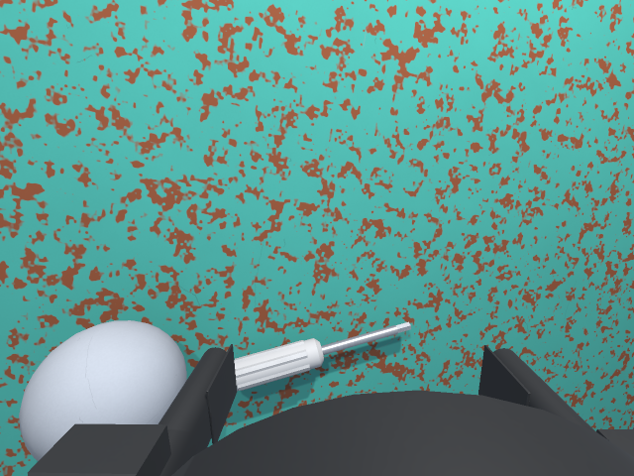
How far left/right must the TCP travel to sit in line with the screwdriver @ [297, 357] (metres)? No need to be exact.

Should be 0.03 m left.

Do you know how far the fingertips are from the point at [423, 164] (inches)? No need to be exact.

6 in, roughly.

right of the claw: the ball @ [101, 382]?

No

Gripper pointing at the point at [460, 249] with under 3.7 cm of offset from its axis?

No

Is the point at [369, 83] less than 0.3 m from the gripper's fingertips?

Yes

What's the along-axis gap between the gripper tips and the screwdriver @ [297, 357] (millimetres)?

The screwdriver @ [297, 357]: 74 mm.

